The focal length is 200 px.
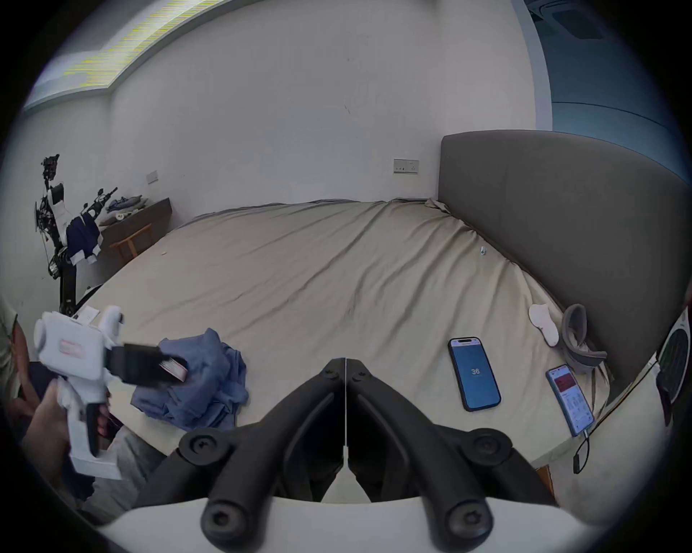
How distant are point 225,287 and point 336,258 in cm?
35.9

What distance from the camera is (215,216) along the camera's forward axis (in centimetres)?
131.5

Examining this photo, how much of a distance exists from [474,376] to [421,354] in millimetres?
109

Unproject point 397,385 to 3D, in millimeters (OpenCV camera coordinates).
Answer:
(85, 178, 301)

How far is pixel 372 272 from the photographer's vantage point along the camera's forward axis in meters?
0.579

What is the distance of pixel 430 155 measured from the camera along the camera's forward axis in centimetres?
119.0

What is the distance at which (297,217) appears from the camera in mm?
1083

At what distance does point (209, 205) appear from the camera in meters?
1.398

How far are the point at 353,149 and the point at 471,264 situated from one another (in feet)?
3.534

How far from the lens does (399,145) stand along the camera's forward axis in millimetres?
1173

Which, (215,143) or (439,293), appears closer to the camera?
(439,293)

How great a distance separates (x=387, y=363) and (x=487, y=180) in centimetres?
89.3

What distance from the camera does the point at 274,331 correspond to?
40.5 centimetres

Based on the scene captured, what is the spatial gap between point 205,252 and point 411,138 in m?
1.395

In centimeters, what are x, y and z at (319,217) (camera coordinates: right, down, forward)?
(-14.1, -31.7, 105.8)

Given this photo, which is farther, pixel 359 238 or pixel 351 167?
pixel 351 167

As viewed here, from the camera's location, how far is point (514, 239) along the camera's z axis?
1.947 feet

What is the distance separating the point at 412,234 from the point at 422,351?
1.906 feet

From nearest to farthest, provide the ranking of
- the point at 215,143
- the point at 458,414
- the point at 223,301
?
1. the point at 458,414
2. the point at 223,301
3. the point at 215,143

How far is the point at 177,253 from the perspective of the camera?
0.784m

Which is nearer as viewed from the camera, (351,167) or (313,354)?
(313,354)

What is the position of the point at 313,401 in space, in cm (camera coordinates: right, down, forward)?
(-1.3, 4.9, 7.1)

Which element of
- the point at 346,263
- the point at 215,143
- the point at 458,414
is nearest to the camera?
the point at 458,414
